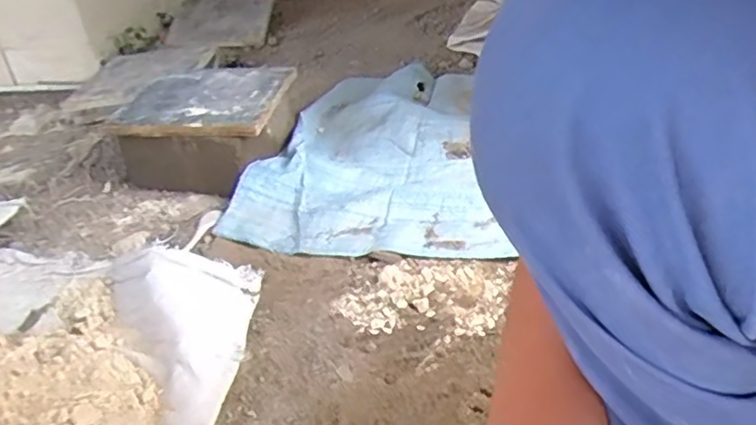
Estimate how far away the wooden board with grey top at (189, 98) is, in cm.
102.2
